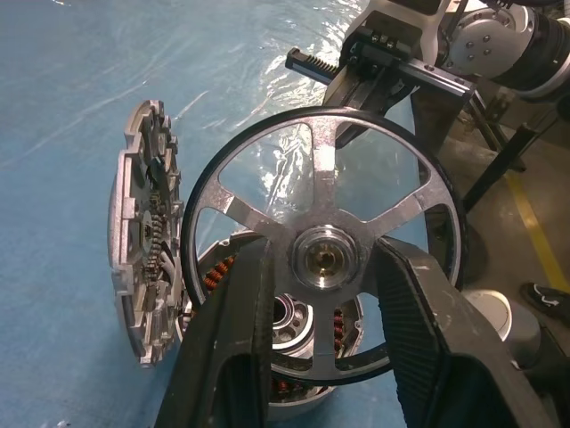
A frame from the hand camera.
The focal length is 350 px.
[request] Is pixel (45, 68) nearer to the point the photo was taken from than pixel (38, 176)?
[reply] No
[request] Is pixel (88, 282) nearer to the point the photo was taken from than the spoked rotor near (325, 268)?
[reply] No
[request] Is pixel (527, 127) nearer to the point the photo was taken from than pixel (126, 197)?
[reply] No
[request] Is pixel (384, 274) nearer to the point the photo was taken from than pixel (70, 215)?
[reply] Yes
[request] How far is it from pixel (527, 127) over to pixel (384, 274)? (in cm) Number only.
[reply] 117.2
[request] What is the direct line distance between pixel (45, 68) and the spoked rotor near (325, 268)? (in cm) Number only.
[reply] 37.9
